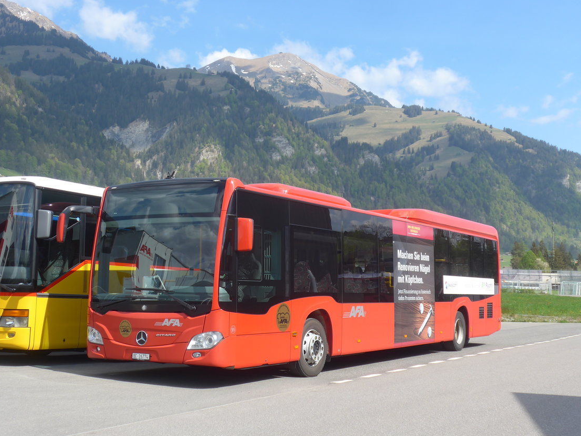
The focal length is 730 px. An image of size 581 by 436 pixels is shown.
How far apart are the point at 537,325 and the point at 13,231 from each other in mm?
25941

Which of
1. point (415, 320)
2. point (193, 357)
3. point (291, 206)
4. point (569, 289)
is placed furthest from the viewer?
point (569, 289)

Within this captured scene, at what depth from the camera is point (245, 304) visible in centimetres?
1026

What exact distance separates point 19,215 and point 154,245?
3.09m

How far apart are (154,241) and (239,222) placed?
4.31ft

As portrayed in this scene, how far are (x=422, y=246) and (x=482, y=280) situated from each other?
13.0 ft

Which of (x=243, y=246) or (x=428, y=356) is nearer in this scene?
(x=243, y=246)

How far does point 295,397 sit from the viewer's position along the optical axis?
30.3 ft

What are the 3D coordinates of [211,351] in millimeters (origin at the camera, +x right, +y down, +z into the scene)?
(-1057, 1775, 9771)

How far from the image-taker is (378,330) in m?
14.0

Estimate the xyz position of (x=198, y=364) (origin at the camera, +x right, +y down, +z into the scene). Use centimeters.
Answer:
(-124, 197, 983)

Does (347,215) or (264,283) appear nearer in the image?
(264,283)

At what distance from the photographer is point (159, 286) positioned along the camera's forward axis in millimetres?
10153

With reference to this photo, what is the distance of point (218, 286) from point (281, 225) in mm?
1823

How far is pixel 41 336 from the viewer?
39.3 ft

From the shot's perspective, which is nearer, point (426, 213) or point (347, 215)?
point (347, 215)

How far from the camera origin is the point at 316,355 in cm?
1189

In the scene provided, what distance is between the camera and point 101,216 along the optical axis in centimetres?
1112

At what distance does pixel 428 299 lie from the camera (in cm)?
1659

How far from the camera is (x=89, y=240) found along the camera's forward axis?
519 inches

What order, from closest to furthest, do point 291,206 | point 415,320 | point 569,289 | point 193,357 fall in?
point 193,357
point 291,206
point 415,320
point 569,289

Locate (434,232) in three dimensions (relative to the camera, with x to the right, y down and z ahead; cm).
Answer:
(338, 35, 1725)

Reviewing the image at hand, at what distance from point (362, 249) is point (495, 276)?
8390 mm
